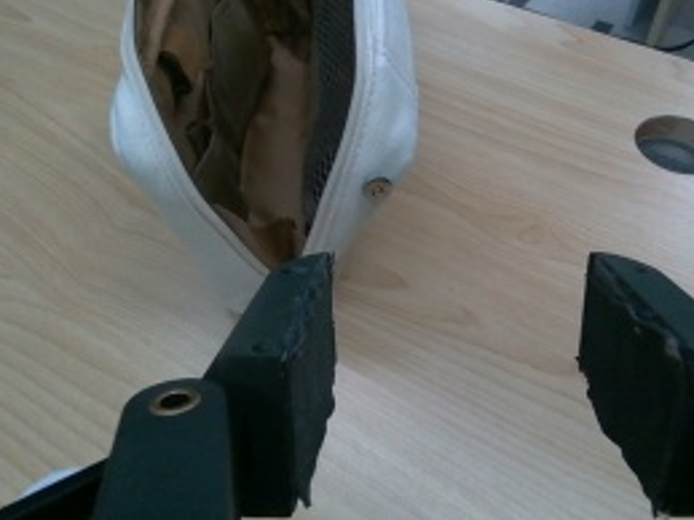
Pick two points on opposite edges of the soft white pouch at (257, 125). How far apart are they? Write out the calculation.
Actual span ≈ 9.9 cm
Opposite edges: (111, 125), (416, 125)
Span in the image = 416 − 111 = 305 px
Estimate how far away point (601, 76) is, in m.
0.364
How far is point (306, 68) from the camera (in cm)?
36.2
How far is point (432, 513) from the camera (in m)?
0.208
